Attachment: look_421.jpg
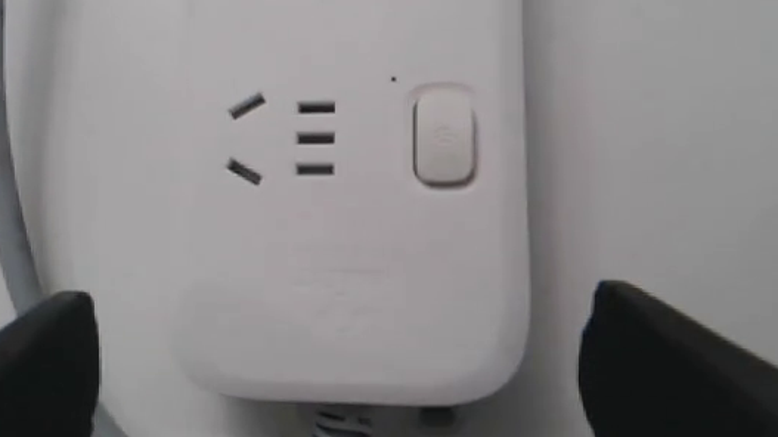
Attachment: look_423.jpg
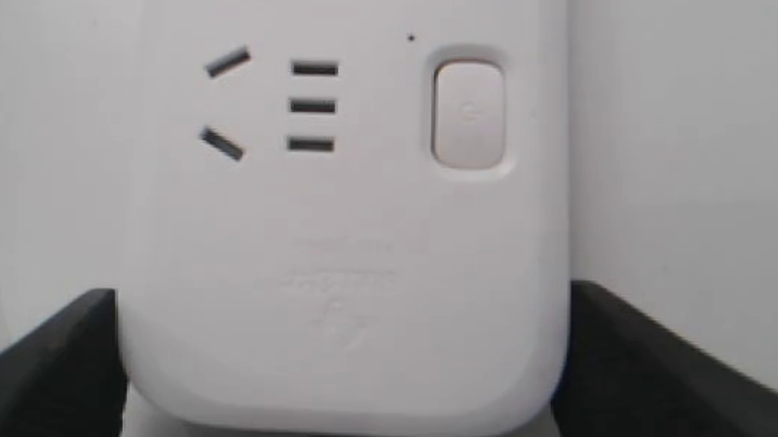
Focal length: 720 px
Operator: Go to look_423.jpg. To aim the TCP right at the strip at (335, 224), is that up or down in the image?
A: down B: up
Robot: B
